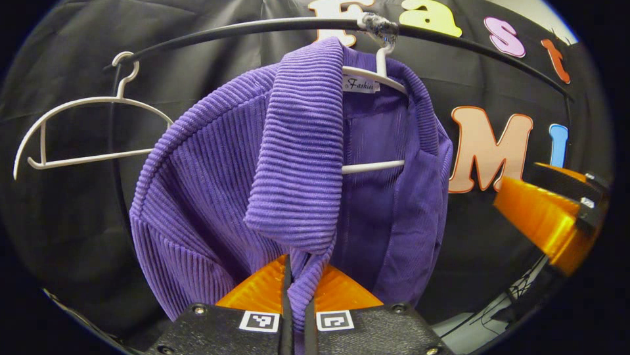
Q1. Identify the one closer to the camera: point <147, 77> or the black rail near <247, 28>.
A1. The black rail near <247, 28> is nearer the lens.

Q2. What's the depth of point <207, 10> in this frame?
A2. That's 43.0 cm.

Q3. what depth is point <370, 302> at
A3. The camera is 8.0 cm from point <370, 302>.

Q4. Point <234, 44> farther than point <441, 105> by?
A4. 11.1 cm behind.

Q5. Is the camera more than 23 cm away from point <420, 60>?
A5. Yes

Q6. Is the gap between the camera and point <169, 87> smaller than 90 cm?
A6. Yes

